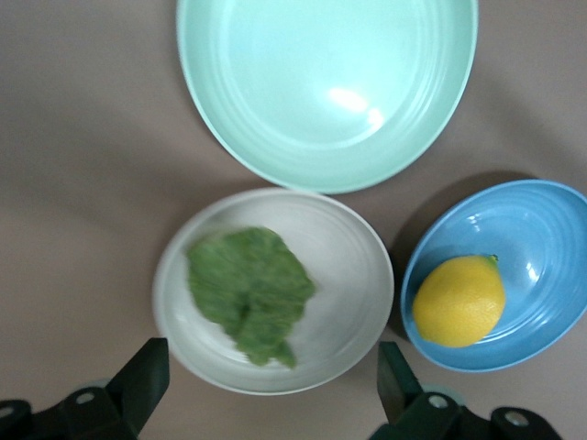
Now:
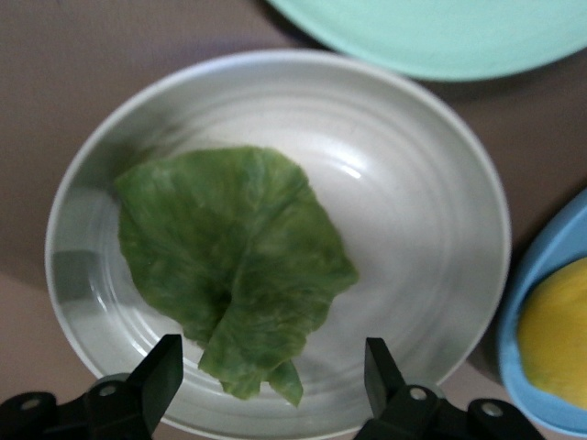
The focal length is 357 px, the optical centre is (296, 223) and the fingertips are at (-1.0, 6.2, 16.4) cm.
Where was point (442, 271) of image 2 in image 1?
[364, 281]
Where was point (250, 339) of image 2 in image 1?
[261, 329]
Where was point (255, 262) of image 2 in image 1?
[260, 286]
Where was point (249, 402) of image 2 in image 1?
[266, 371]
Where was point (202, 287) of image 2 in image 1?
[233, 303]
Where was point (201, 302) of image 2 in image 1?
[233, 311]
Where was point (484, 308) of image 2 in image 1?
[388, 300]
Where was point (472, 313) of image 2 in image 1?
[382, 303]
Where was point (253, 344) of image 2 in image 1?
[264, 332]
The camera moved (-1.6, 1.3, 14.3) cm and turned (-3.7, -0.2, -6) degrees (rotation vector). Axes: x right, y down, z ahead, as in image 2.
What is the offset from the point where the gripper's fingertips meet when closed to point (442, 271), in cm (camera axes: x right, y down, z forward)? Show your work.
Match in image 1: (364, 281)
Lens distortion: small
With the camera's turn undone = (364, 281) rotated by (3.7, 0.2, 6) degrees = (359, 264)
Parallax in x = 359 − 442 = -83 px
Pixels from centre = 359 − 296 = 63 px
Depth = (focal length × move right − pixels from centre × move ahead) ÷ parallax = (357 × (-1.6) − 63 × 14.3) ÷ (-83) = (-571.2 − 900.9) ÷ (-83) = -1472.1 ÷ (-83) = 17.7 cm
Right of the camera = (x − centre x) × depth ÷ focal length = (442 − 296) × 17.7 ÷ 357 = 7.2 cm
Down from the camera = (y − centre y) × depth ÷ focal length = (271 − 223) × 17.7 ÷ 357 = 2.4 cm
From the fingertips = (right, down, depth) − fingertips = (7.2, 2.4, 17.7) − (-1.0, 6.2, 16.4) = (8.2, -3.8, 1.3) cm
Between the fingers? no
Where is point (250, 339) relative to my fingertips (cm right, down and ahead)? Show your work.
Match in image 1: (261, 329)
Lens distortion: small
With the camera's turn undone = (261, 329) rotated by (3.7, 0.2, 6) degrees = (253, 300)
Parallax in y = 300 − 339 = -39 px
Pixels from centre = 300 − 223 = 77 px
Depth = (focal length × move down − pixels from centre × move ahead) ÷ parallax = (357 × 1.3 − 77 × 14.3) ÷ (-39) = (464.1 − 1101.1) ÷ (-39) = -637 ÷ (-39) = 16.3 cm
Right of the camera = (x − centre x) × depth ÷ focal length = (250 − 296) × 16.3 ÷ 357 = -2.1 cm
Down from the camera = (y − centre y) × depth ÷ focal length = (339 − 223) × 16.3 ÷ 357 = 5.3 cm
From the fingertips = (right, down, depth) − fingertips = (-2.1, 5.3, 16.3) − (-1.0, 6.2, 16.4) = (-1.1, -0.9, -0.1) cm
Between the fingers? yes
